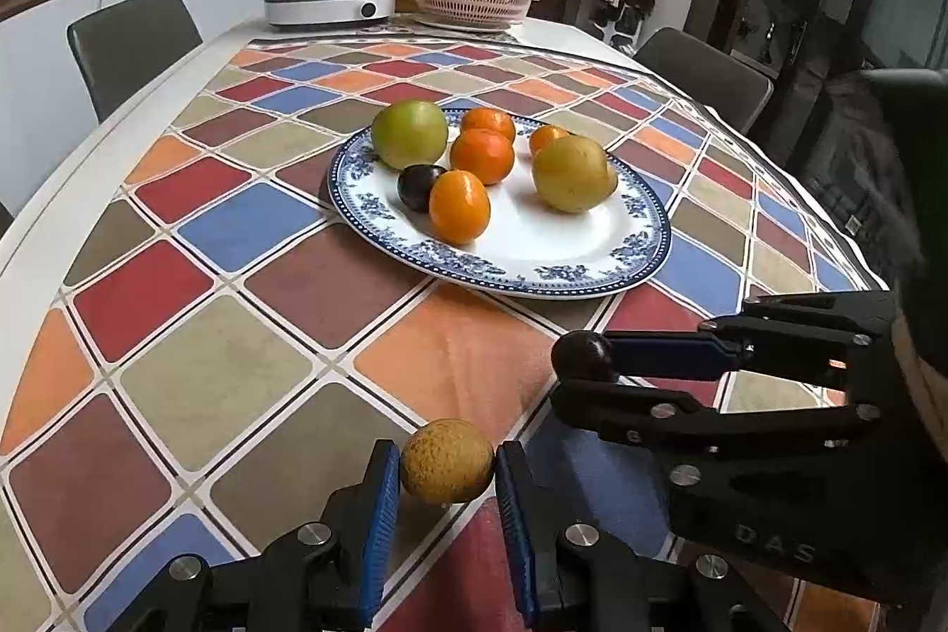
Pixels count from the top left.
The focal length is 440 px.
To head to the plate at [532, 250], should the small yellow fruit at [446, 461] move down or up in the image?
[1] down
[2] up
2
Select farther or closer: relative to the camera, which way must the small yellow fruit at [446, 461] move to reach the plate at [532, 250]?
[1] farther
[2] closer
1
From what you can see, is the small yellow fruit at [446, 461] narrow enough to fit between fingers opened to 0.01 metres?
[1] No
[2] Yes
1
